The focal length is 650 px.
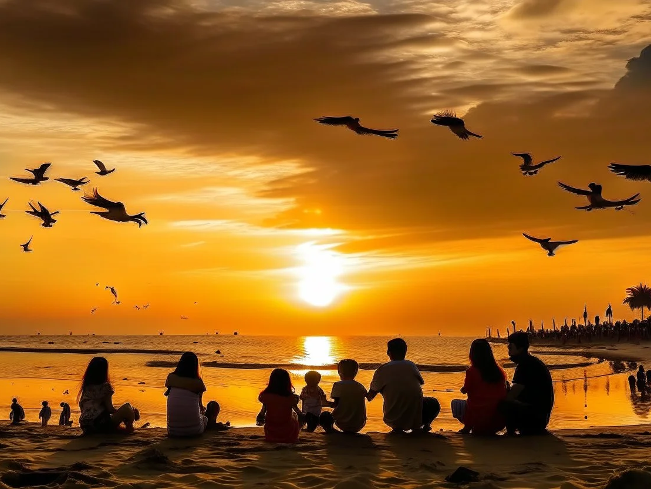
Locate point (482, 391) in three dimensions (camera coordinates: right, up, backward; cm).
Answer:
(228, -214, -949)

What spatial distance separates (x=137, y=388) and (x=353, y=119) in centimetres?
2003

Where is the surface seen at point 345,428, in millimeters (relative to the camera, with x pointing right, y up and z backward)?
(314, -2893, -10258)

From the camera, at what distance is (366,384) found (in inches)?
1254

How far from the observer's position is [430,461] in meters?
7.97

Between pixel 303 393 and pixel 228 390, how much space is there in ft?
63.4

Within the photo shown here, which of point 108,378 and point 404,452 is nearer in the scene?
point 404,452

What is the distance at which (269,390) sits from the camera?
30.6 feet

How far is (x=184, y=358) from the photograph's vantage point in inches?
372

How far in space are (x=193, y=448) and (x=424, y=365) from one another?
43714 millimetres

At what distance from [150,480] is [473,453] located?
4140 millimetres

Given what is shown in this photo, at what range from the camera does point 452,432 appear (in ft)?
34.4

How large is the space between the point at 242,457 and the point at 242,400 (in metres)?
17.4

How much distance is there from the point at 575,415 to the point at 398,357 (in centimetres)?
1131

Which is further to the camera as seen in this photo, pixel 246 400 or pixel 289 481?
pixel 246 400

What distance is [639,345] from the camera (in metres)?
69.8

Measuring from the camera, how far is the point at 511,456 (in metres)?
8.15

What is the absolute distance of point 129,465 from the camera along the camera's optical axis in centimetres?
743

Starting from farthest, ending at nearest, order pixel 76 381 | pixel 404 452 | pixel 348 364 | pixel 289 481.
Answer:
pixel 76 381
pixel 348 364
pixel 404 452
pixel 289 481

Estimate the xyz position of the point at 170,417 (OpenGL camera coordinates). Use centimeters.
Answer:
(-229, -254, -960)

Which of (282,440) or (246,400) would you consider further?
(246,400)

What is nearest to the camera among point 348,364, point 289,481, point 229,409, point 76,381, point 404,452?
point 289,481

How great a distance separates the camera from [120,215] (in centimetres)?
1712
